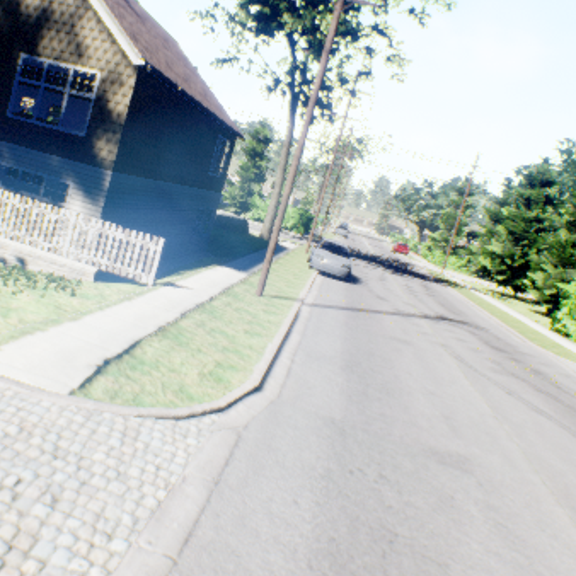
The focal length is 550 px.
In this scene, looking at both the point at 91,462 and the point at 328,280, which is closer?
the point at 91,462

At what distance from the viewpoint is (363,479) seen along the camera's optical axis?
23.4 feet

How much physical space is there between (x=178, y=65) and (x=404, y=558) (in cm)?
2159

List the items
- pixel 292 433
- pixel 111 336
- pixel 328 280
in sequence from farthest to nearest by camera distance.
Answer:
pixel 328 280 > pixel 111 336 > pixel 292 433

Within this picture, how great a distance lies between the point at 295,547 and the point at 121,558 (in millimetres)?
1668

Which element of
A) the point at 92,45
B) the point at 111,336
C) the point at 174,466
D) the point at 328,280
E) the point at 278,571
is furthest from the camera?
the point at 328,280

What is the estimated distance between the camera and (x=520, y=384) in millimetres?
15673

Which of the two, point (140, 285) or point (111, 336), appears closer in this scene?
point (111, 336)

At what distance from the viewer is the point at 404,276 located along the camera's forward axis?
40709mm

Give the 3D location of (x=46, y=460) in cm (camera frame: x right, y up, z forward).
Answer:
(-232, -163, 515)

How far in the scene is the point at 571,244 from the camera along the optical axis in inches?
1564

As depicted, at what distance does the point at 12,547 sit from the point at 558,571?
5551 millimetres

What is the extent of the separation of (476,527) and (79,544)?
4601 mm

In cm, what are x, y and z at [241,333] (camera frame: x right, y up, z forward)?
(-106, -89, 1164)

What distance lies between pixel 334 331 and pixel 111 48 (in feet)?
34.9

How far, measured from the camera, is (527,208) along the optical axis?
4953cm

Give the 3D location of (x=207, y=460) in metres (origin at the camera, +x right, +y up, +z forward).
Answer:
(-0.95, -1.88, 6.26)

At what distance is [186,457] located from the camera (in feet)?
20.2

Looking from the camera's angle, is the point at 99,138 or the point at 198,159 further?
the point at 198,159

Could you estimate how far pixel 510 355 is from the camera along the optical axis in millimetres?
19817

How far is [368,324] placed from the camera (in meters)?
17.7

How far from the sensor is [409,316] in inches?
868

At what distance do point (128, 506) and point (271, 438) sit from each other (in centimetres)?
269
